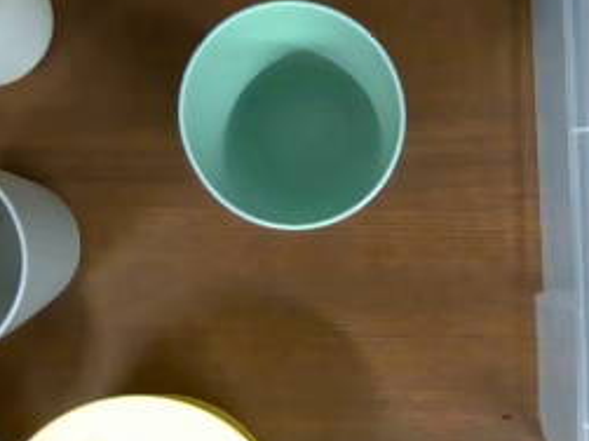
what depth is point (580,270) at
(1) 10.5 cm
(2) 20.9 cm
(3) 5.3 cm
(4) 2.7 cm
2
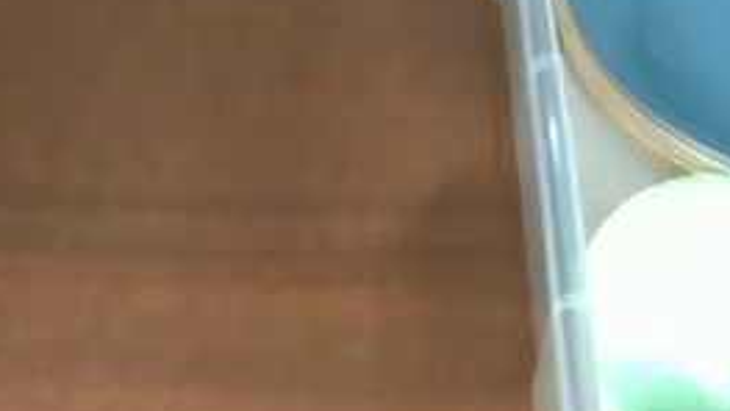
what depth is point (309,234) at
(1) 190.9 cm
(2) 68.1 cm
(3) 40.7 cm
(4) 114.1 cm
3
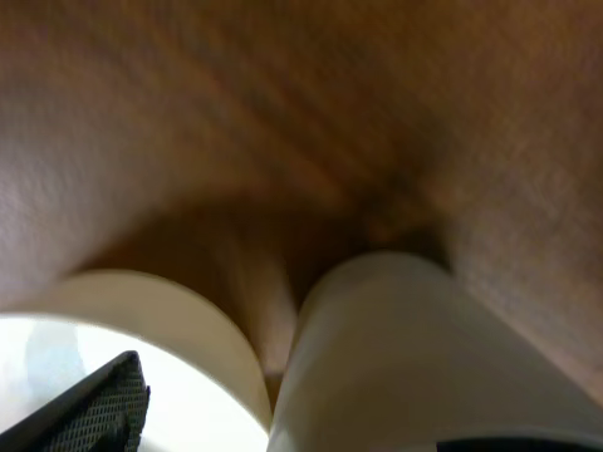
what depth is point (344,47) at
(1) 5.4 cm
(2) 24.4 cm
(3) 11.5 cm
3
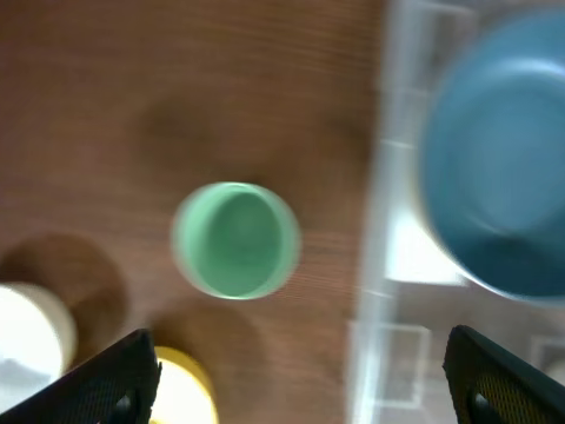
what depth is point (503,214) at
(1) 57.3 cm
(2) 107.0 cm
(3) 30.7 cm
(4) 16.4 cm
3
